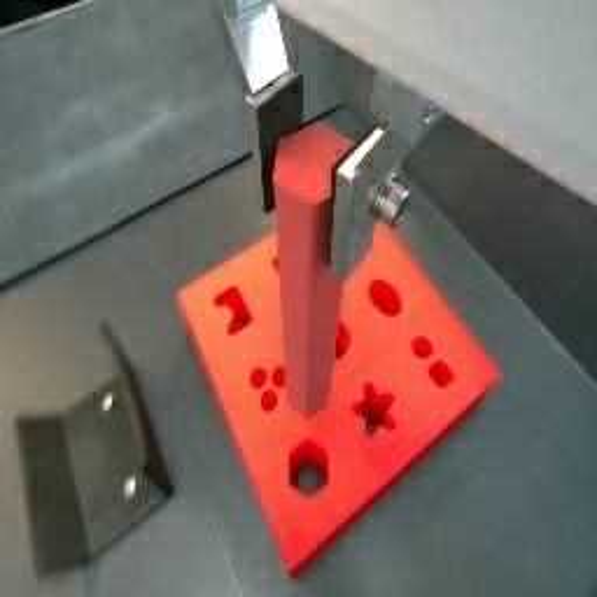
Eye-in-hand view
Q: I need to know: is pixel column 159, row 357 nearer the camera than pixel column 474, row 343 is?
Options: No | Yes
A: No
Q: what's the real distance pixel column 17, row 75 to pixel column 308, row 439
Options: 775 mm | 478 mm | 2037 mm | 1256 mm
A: 478 mm
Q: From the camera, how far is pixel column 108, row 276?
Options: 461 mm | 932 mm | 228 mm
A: 461 mm
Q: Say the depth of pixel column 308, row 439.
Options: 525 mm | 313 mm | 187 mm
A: 313 mm
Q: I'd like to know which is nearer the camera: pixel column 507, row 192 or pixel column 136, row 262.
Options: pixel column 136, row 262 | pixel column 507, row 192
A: pixel column 507, row 192
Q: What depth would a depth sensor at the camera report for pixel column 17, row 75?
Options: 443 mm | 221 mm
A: 443 mm
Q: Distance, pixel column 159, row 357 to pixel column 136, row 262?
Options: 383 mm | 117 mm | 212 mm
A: 117 mm
